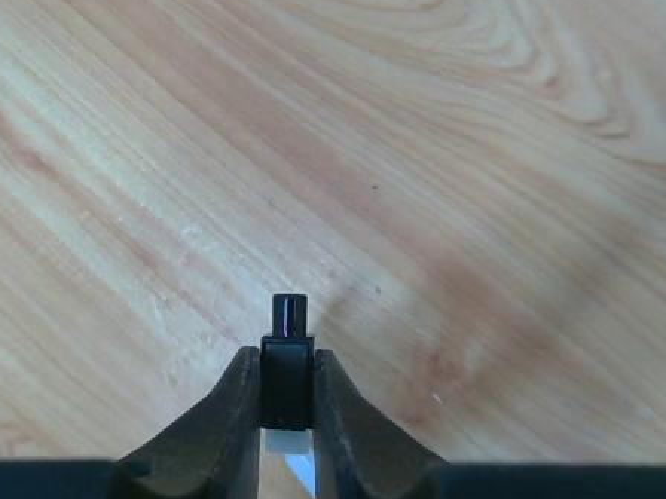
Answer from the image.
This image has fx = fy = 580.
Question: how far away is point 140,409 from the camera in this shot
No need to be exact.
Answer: Around 189 mm.

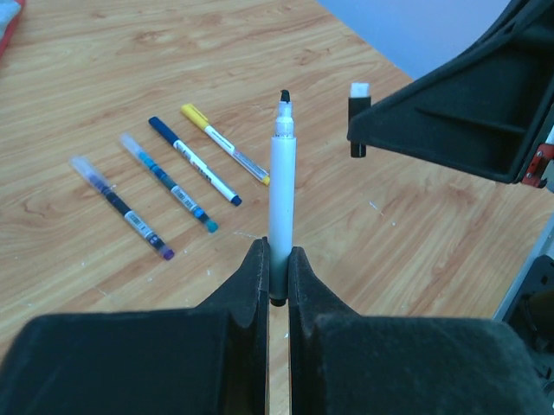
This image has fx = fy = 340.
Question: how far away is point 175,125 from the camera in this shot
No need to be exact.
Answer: Around 391 mm.

